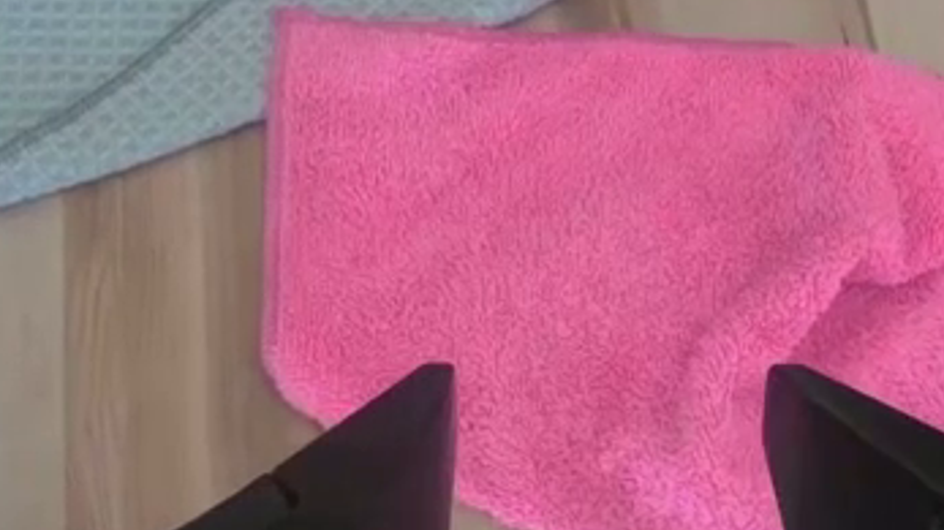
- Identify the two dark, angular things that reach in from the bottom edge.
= They are the fingers of a gripper.
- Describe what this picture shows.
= A bright pink fluffy cloth and a pale blue-grey textured cloth lie on a wooden surface, with two dark gripper fingers at the bottom edge.
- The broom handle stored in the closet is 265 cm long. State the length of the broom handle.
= 265 cm
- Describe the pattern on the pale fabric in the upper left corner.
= A raised grid of small squares
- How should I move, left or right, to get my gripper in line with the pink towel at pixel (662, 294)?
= right
